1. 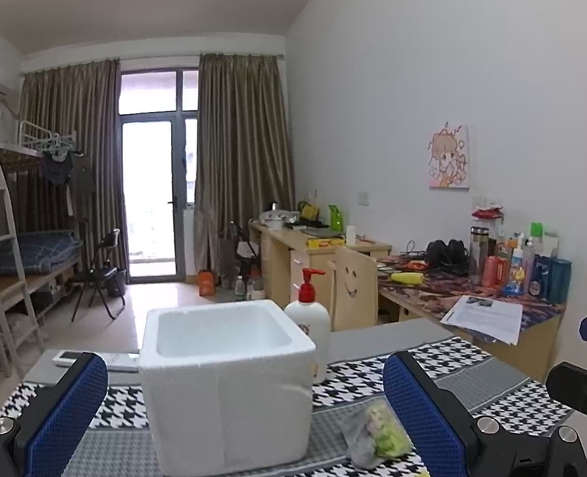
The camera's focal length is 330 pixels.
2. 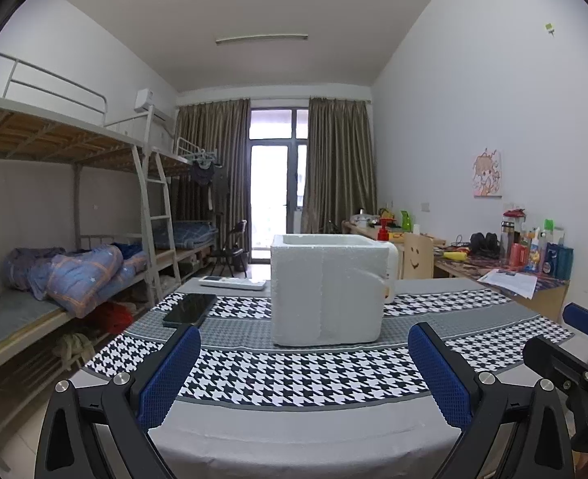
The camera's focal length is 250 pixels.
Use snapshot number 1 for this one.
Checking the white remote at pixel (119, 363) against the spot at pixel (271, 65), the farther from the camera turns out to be the spot at pixel (271, 65).
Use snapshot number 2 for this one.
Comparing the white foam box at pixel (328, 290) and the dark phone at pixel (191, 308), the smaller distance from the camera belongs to the white foam box.
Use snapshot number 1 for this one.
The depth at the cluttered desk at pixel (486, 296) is 97.3 centimeters.
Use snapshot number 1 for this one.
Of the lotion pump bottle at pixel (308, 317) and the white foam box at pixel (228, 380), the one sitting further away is the lotion pump bottle.
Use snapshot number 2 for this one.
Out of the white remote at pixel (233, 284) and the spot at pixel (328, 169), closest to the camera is the white remote at pixel (233, 284).
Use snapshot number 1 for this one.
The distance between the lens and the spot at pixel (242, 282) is 302.0 centimeters.
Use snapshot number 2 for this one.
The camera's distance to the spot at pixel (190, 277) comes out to 309.4 centimeters.
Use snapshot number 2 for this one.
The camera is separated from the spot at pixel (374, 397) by 24.5 centimeters.
